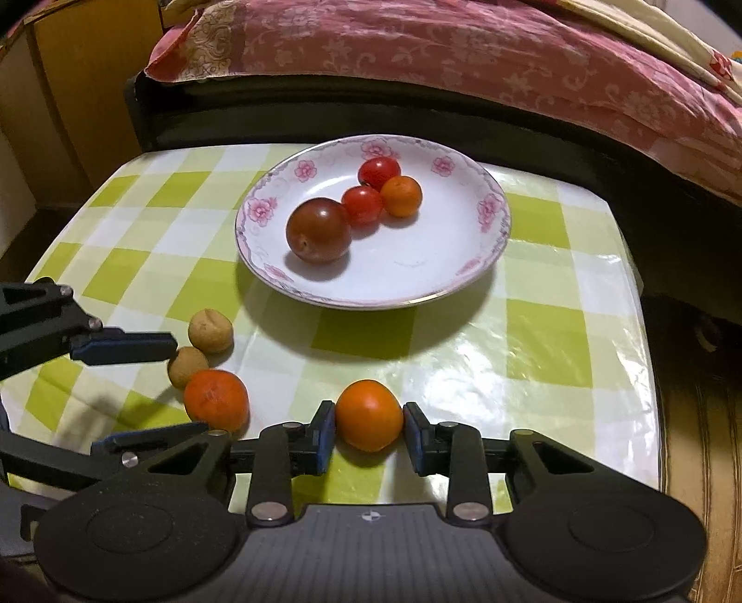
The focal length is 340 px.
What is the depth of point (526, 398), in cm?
17.1
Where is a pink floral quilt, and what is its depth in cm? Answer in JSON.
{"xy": [510, 60], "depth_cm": 20.9}
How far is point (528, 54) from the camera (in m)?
0.199
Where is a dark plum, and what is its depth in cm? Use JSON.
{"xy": [318, 229], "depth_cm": 19.4}
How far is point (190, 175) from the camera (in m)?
0.298
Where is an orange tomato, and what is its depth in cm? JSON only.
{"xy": [368, 421], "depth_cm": 13.6}
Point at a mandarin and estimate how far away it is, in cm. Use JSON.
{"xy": [216, 399], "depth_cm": 15.2}
